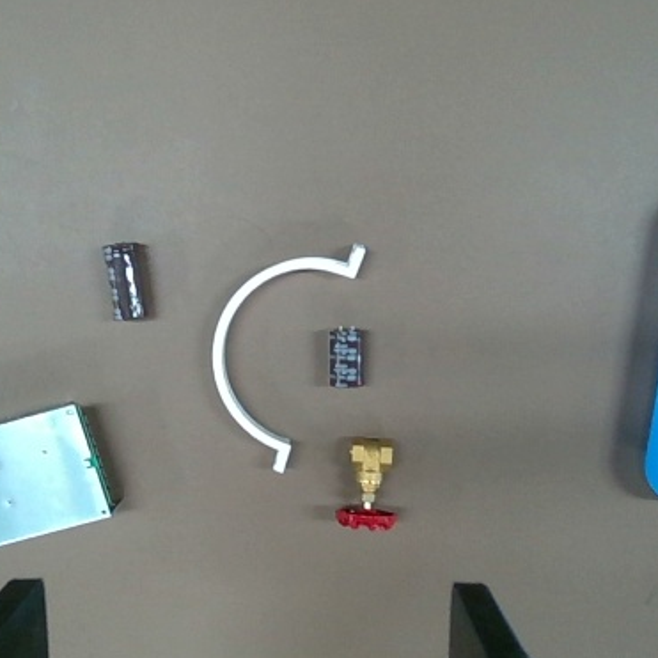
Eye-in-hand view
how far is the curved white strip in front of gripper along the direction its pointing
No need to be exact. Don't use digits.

three hundred ninety-seven millimetres

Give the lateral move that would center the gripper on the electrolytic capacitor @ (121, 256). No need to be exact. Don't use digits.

left one hundred twenty-six millimetres

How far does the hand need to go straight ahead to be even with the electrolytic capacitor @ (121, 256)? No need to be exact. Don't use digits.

three hundred ninety-seven millimetres

